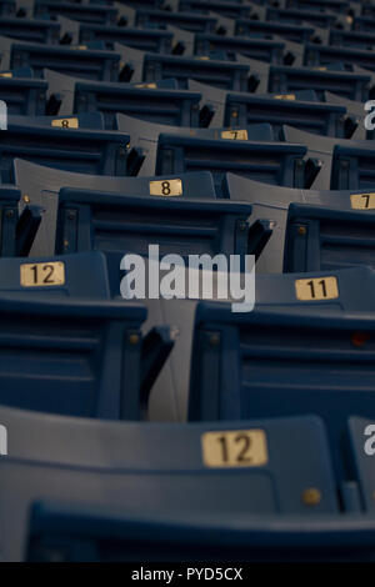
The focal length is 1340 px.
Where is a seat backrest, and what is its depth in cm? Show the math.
Position in the image: (138, 187)
Endpoints: (28, 197), (213, 182)
Span in pixels = sqrt((213 - 28)^2 + (197 - 182)^2) = 186 px
Real span: about 41.3 cm
Depth = focal length * real span / span in pixels = 1340 * 41.3 / 186 = 297.5 cm
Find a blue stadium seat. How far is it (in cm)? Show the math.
Position in the image: (148, 225)
Endpoints: (58, 222), (248, 225)
Span in pixels = sqrt((248 - 58)^2 + (225 - 222)^2) = 190 px
Real span: about 38.9 cm
Depth = focal length * real span / span in pixels = 1340 * 38.9 / 190 = 274.3 cm
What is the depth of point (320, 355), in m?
2.21
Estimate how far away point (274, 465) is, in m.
1.85
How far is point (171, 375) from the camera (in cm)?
235.7
